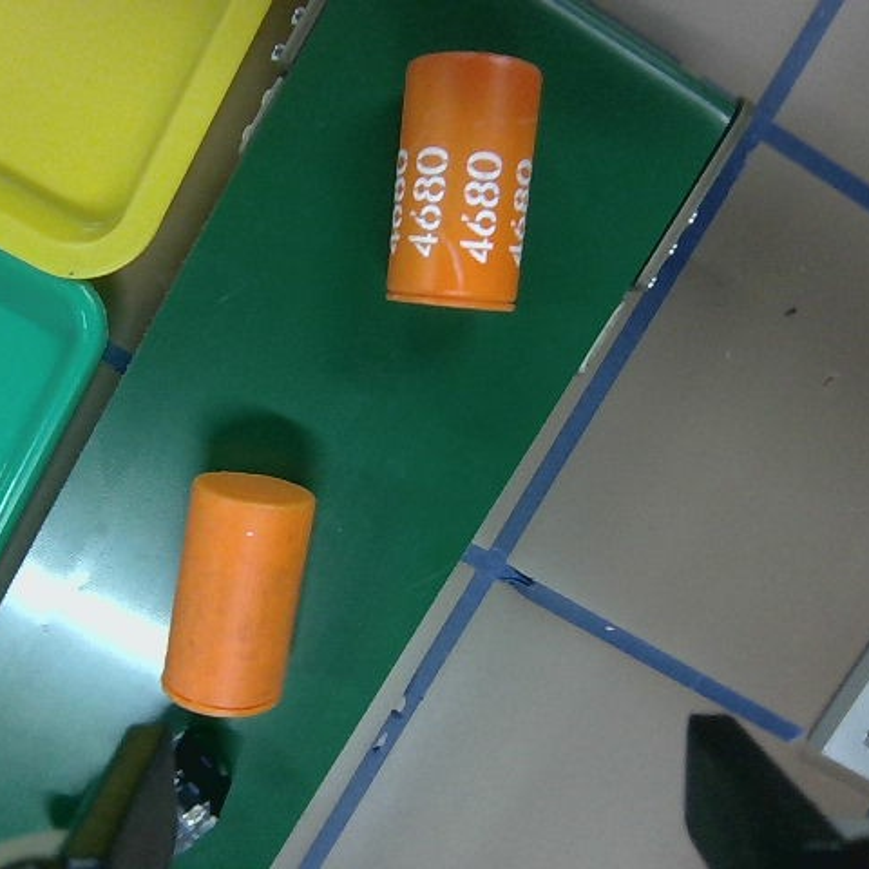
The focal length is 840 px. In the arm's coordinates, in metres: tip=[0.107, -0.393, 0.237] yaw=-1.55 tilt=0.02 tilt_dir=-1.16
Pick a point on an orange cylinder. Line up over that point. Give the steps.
Orange cylinder: pixel (469, 100)
Where the gripper would land: (384, 537)
Gap right in the image ≈ 0.027 m
Gap up in the image ≈ 0.151 m
Image right, in the arm's axes = (cos(yaw), sin(yaw)) = (cos(-1.55), sin(-1.55)) = (0.021, -1.000)
Image up, in the arm's axes = (-sin(yaw), cos(yaw)) = (1.000, 0.021)
Move = gap right * image right + gap up * image up = 0.027 * (0.021, -1.000) + 0.151 * (1.000, 0.021) = (0.152, -0.024) m
Target = tip + move = (0.107, -0.393) + (0.152, -0.024) = (0.259, -0.417) m
Distance to move = sqrt(0.152^2 + (-0.024)^2) = 0.154 m
Lined up before moving (within 0.02 m)? 0.154 >= 0.02, so no
